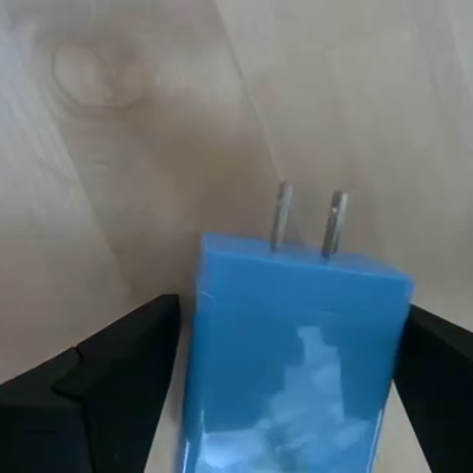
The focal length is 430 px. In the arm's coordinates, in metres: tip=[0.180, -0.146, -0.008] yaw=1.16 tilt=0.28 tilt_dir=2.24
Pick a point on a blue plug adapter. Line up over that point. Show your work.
Blue plug adapter: at (291, 355)
Where the gripper would land: (278, 315)
Error right in the image ≈ -0.002 m
Error up in the image ≈ -0.003 m
Image right, in the arm's axes = (cos(yaw), sin(yaw)) = (cos(1.16), sin(1.16)) = (0.399, 0.917)
Image up, in the arm's axes = (-sin(yaw), cos(yaw)) = (-0.917, 0.399)
Move = error right × image right + error up × image up = -0.002 × (0.399, 0.917) + (-0.003) × (-0.917, 0.399) = (0.002, -0.003) m
Target = tip + move = (0.180, -0.146) + (0.002, -0.003) = (0.182, -0.149) m
Length of the move = √(0.002² + (-0.003)²) = 0.004 m
Already lined up (within 0.02 m)? 0.004 < 0.02, so yes
